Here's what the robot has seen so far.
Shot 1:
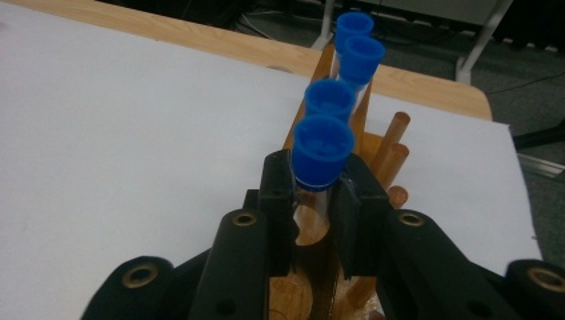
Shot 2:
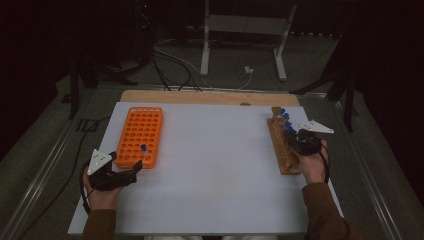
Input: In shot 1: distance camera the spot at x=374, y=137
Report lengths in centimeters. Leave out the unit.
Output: 24.1
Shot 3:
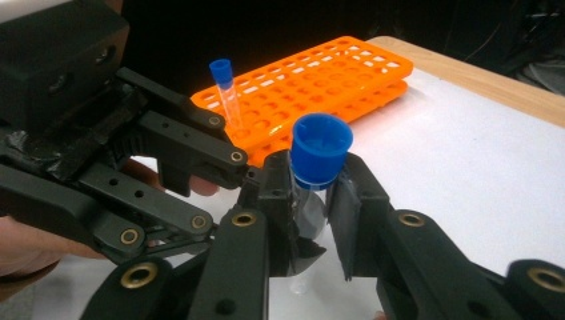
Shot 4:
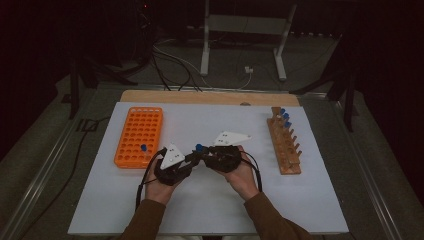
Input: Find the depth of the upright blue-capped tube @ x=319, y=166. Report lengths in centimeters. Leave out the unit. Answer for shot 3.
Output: 7.7
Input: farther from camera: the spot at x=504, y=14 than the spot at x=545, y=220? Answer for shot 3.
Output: yes
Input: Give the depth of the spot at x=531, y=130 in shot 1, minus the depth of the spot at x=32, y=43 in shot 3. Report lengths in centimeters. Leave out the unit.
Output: 117.8
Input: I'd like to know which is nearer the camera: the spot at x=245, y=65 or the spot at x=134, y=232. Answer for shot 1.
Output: spot at x=134, y=232
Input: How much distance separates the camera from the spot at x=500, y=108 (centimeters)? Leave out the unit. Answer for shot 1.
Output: 134.6
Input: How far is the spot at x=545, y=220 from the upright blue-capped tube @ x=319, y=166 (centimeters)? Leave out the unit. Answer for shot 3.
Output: 25.3
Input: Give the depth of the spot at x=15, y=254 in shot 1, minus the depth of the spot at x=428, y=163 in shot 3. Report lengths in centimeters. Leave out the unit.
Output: -10.5
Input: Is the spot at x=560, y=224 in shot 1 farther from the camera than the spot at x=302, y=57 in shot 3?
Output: yes
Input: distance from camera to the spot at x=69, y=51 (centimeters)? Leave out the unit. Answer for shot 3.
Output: 9.1
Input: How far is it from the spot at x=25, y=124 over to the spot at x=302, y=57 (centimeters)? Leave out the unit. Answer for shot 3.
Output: 33.2
